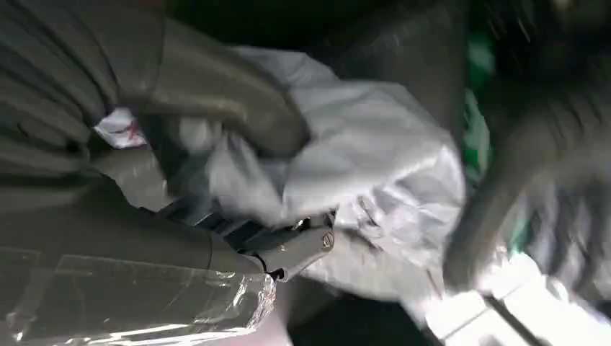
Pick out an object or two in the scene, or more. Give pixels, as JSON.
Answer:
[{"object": "crumpled bag", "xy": [375, 158]}]

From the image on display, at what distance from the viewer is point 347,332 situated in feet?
1.217

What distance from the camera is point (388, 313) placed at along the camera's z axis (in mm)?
372

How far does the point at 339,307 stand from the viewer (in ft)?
1.300

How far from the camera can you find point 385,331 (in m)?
0.359

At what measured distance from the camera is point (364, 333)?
36.4cm

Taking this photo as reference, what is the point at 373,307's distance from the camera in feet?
1.253
